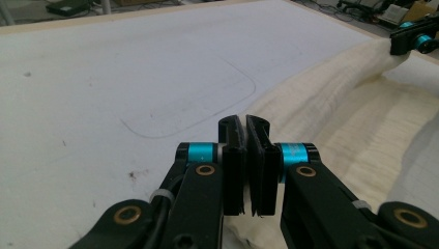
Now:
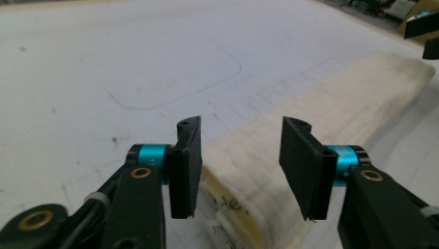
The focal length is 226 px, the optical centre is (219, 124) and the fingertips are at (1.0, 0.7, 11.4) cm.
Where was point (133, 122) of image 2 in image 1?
[149, 154]
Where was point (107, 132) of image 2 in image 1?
[123, 166]
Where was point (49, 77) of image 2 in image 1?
[57, 104]
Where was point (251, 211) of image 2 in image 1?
out of view
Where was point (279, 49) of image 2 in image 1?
[290, 63]
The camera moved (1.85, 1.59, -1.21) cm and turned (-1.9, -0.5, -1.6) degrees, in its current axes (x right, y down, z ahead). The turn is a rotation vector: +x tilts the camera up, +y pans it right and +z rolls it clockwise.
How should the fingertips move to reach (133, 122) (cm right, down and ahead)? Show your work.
In image 1: (149, 154)
Lens distortion: small
Without the rotation = (149, 154) rotated by (1.9, 0.5, 1.6) degrees = (151, 144)
Parallax in y = 144 - 122 = 22 px
Pixels from centre = 144 - 124 = 20 px
Depth = (focal length * move down - pixels from centre * move ahead) / parallax = (226 * 1.59 - 20 * (-1.21)) / 22 = (359.34 - (-24.2)) / 22 = 383.54 / 22 = 17.4 cm
Right of the camera = (x - centre x) * depth / focal length = (133 - 219) * 17.4 / 226 = -6.6 cm
Down from the camera = (y - centre y) * depth / focal length = (122 - 124) * 17.4 / 226 = -0.2 cm
Offset = (right, down, depth) - fingertips = (-6.6, -0.2, 17.4) - (1.0, 0.7, 11.4) = (-7.6, -0.9, 6.0) cm
Would closing now pinch that exact spot? no
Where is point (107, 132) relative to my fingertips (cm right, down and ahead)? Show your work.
In image 1: (123, 166)
Lens distortion: small
Without the rotation = (123, 166) rotated by (1.9, 0.5, 1.6) degrees = (125, 156)
Parallax in y = 156 - 132 = 24 px
Pixels from centre = 156 - 124 = 32 px
Depth = (focal length * move down - pixels from centre * move ahead) / parallax = (226 * 1.59 - 32 * (-1.21)) / 24 = (359.34 - (-38.72)) / 24 = 398.06 / 24 = 16.6 cm
Right of the camera = (x - centre x) * depth / focal length = (107 - 219) * 16.6 / 226 = -8.2 cm
Down from the camera = (y - centre y) * depth / focal length = (132 - 124) * 16.6 / 226 = 0.6 cm
Offset = (right, down, depth) - fingertips = (-8.2, 0.6, 16.6) - (1.0, 0.7, 11.4) = (-9.2, -0.1, 5.2) cm
Would closing now pinch that exact spot? no
